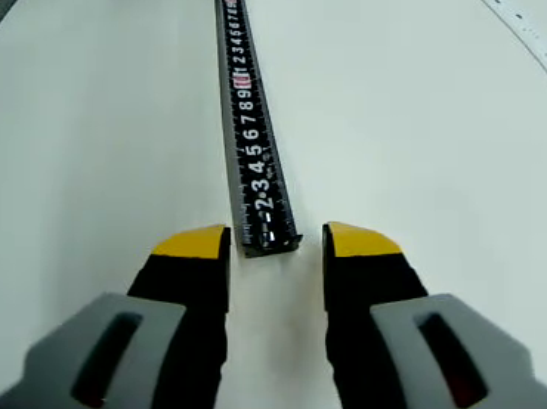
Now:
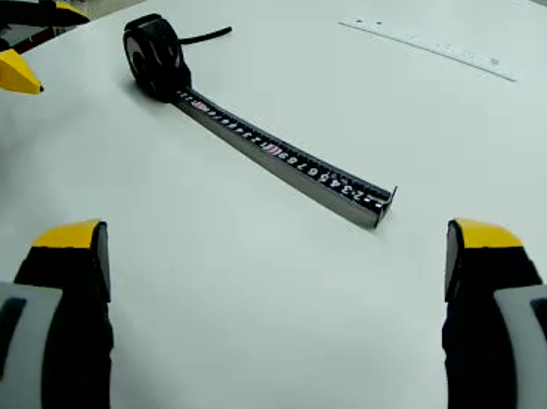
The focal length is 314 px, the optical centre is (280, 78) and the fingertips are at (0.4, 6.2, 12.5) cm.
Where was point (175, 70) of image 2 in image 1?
out of view
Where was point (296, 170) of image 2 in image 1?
[235, 119]
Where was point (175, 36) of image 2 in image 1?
out of view
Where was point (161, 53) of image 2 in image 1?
out of view
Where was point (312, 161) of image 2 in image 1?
[263, 122]
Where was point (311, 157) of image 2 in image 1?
[266, 116]
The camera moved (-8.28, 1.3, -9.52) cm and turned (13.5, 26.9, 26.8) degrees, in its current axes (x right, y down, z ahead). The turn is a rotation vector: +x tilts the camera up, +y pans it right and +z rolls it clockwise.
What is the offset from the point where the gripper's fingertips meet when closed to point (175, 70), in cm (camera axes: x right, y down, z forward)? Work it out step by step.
Same point in image 1: out of view, so can't triangulate
Estimated depth ≈ 31.6 cm
Right of the camera ≈ -11.1 cm
Down from the camera ≈ -0.9 cm
Offset = (right, down, depth) − fingertips = (-11.1, -0.9, 31.6) − (0.4, 6.2, 12.5) = (-11.5, -7.1, 19.1) cm
Between the fingers? no
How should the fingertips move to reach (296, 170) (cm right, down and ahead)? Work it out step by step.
Same point in image 1: (235, 119)
Lens distortion: small
With the camera's turn undone = (235, 119) rotated by (-13.5, -26.9, -26.8) degrees = (108, 274)
Parallax in x = 108 − 296 = -188 px
Pixels from centre = 108 − 280 = -172 px
Depth = (focal length × move right − pixels from centre × move ahead) / parallax = (314 × (-8.28) − (-172) × (-9.52)) / (-188) = (-2599.92 − 1637.44) / (-188) = -4237.36 / (-188) = 22.5 cm
Right of the camera ≈ 1.2 cm
Down from the camera ≈ 6.8 cm
Offset = (right, down, depth) − fingertips = (1.2, 6.8, 22.5) − (0.4, 6.2, 12.5) = (0.8, 0.6, 10.0) cm
Between the fingers? no
